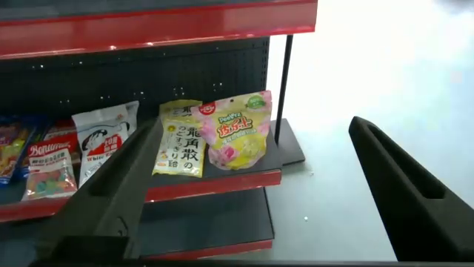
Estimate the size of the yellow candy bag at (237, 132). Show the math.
Real span ~ 15.0 cm
Edges: (205, 140), (269, 125)
Apparent span = sqrt((269 - 205)**2 + (140 - 125)**2) = 66 px
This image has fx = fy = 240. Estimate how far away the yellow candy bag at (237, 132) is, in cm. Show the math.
Distance = focal length * real span / apparent span = 240 * 15.0 / 66 = 54.5 cm
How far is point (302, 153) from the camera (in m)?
1.275
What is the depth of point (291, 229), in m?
1.060
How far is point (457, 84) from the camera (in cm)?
153.9
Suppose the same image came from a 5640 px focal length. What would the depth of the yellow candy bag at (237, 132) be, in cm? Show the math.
Distance = focal length * real span / apparent span = 5640 * 15.0 / 66 = 1281.8 cm
